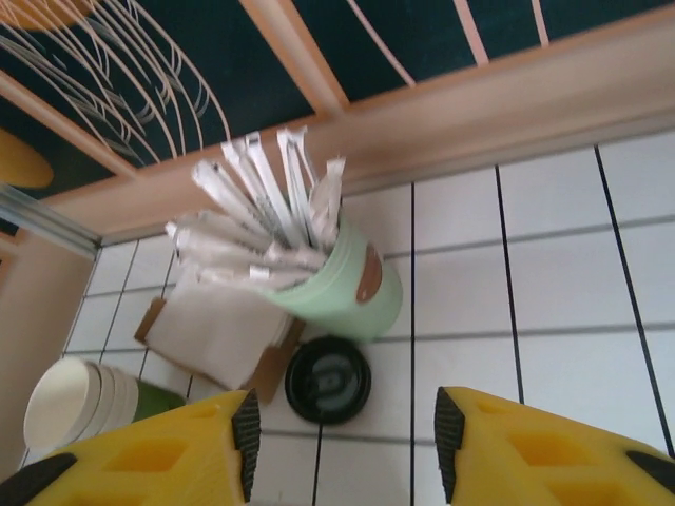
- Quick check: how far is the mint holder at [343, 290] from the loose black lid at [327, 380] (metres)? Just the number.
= 0.128
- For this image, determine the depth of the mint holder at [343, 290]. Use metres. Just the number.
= 0.364
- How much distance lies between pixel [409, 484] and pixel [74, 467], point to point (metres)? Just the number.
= 0.378
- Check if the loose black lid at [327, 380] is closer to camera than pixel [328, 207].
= no
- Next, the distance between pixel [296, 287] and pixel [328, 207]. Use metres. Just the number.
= 0.076
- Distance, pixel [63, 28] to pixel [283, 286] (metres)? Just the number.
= 0.351
